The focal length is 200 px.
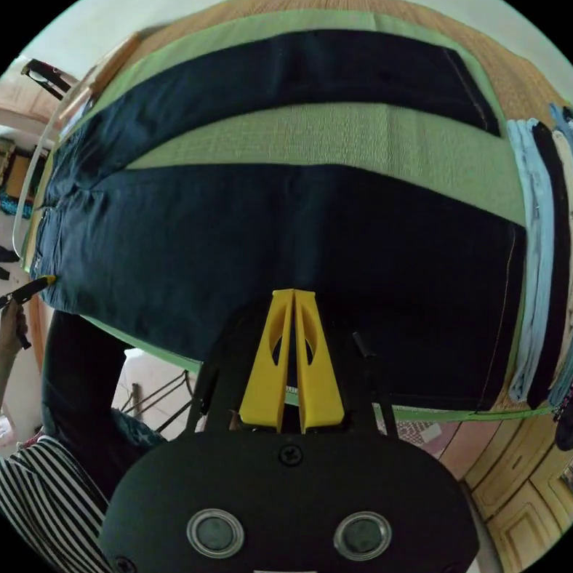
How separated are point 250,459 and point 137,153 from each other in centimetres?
39.1

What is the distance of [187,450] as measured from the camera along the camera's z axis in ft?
0.13

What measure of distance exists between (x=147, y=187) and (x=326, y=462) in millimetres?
317

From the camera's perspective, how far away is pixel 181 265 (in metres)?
0.20

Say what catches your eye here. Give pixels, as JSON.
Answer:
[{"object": "green mat", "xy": [319, 137]}]

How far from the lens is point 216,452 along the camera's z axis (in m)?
0.04

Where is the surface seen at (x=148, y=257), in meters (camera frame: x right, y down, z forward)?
(-0.166, -0.038, 0.216)

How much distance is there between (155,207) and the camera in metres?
0.21

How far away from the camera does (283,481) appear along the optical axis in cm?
3.6

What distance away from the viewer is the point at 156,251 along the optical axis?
213 mm

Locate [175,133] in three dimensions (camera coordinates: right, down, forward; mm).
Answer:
(-155, -216, 219)

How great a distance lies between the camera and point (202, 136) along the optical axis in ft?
0.70

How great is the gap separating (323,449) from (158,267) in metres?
0.24

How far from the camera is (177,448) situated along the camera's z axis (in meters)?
0.04

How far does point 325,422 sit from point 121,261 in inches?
11.91
